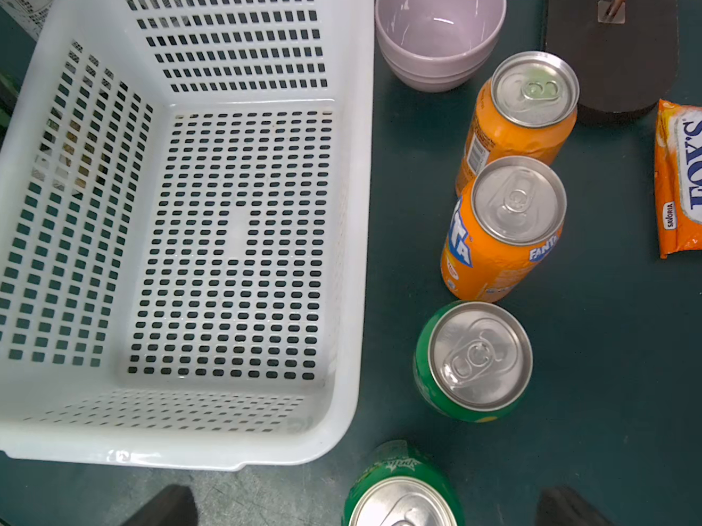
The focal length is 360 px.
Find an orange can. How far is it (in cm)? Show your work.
Pixel: (523, 119)
Endpoints: (473, 116), (564, 140)
Apparent span = sqrt((564 - 473)^2 + (140 - 116)^2) = 94 px
Physical span: about 6.2 cm
Depth = focal length * physical span / apparent span = 360 * 6.2 / 94 = 23.7 cm
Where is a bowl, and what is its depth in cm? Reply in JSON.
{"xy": [438, 31], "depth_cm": 37.0}
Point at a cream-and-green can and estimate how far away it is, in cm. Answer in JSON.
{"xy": [403, 523], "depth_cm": 18.0}
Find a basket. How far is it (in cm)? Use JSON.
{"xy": [154, 332], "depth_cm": 33.2}
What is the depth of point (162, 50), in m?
0.347
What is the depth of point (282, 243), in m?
0.352
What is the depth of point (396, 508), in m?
0.182
